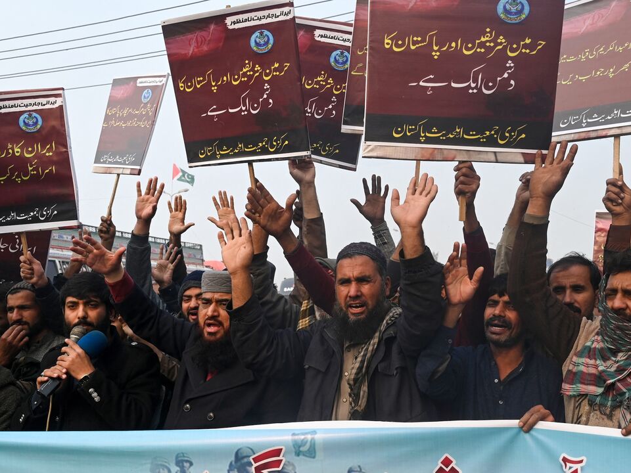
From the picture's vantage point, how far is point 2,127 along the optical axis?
19.6 ft

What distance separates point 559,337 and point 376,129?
54.5 inches

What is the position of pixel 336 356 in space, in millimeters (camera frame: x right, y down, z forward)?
(103, 579, 3763)

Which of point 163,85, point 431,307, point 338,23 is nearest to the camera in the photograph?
point 431,307

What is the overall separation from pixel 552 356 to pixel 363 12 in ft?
8.53

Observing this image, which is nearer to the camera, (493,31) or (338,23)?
(493,31)

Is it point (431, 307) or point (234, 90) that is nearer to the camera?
point (431, 307)

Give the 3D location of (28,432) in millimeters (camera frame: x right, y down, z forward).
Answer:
(-1298, 889, 3609)

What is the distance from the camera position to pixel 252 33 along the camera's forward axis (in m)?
4.68

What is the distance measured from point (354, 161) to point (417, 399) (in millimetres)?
2638

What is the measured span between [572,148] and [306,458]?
1920mm

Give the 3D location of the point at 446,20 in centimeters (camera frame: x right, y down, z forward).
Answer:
(69, -115, 410)

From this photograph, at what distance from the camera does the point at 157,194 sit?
550cm

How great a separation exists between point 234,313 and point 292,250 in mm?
620

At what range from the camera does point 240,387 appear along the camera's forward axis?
3951 mm

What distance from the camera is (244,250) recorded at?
3925 mm

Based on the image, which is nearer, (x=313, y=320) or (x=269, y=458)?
(x=269, y=458)

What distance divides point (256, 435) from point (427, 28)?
229 cm

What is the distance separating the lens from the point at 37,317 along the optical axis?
17.3ft

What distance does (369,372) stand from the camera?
3621mm

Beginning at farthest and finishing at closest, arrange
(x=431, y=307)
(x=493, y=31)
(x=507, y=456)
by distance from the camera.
(x=493, y=31) → (x=431, y=307) → (x=507, y=456)

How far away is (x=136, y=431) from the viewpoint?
3.31m

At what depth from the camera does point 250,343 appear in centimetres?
375
